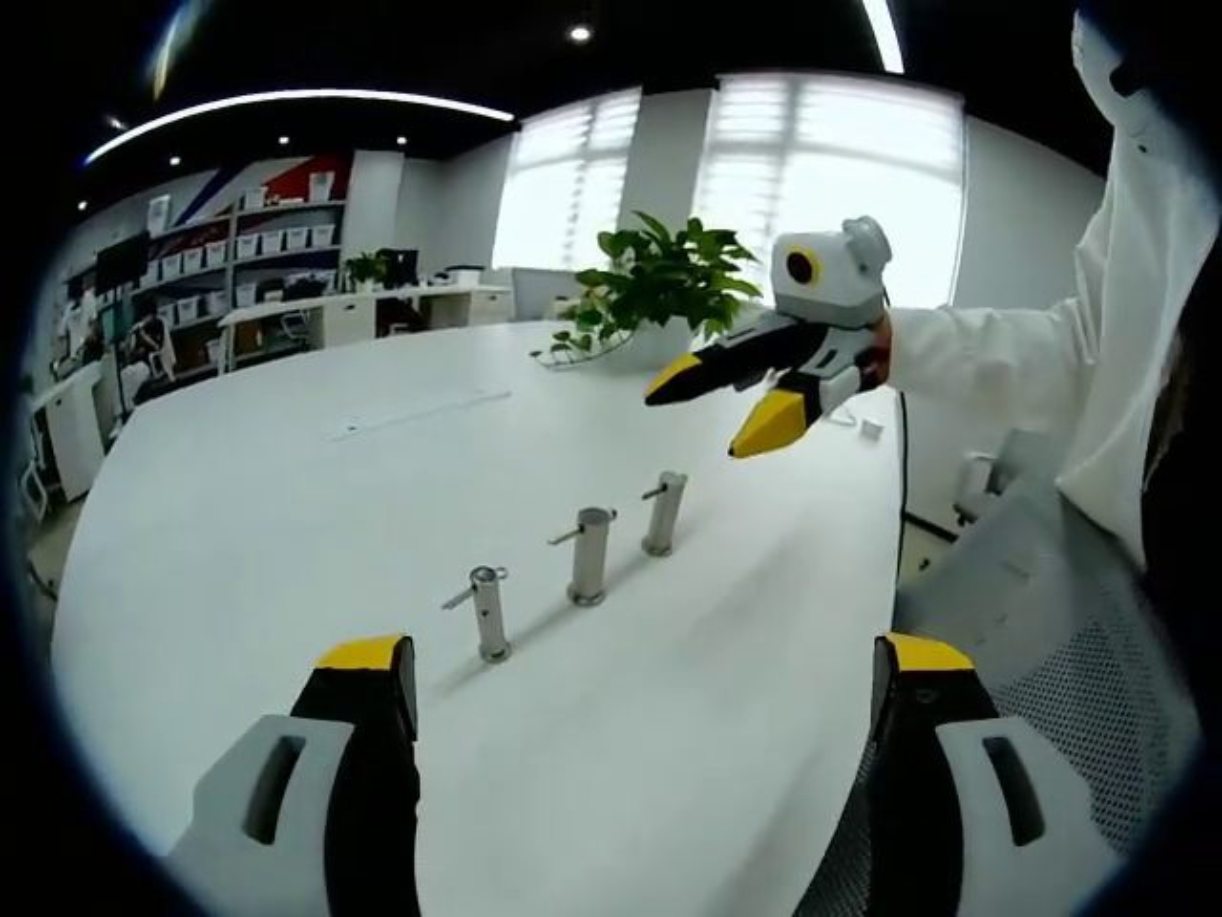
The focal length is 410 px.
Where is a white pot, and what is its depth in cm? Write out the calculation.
Position in the image: (655, 344)
Edge pixels: (623, 352), (692, 339)
Size in pixels = √((692 − 623)² + (352 − 339)²) = 70 px
Real size ≈ 15.9 cm
Distance = focal length × real size / size in pixels = 410 × 15.9 / 70 = 93.1 cm
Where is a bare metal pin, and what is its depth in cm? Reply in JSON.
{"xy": [592, 530], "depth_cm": 22.8}
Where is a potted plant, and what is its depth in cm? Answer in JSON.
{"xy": [669, 287], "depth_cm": 79.7}
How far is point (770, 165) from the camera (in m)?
1.98
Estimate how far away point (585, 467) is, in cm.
42.8
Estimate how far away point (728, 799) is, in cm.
14.3
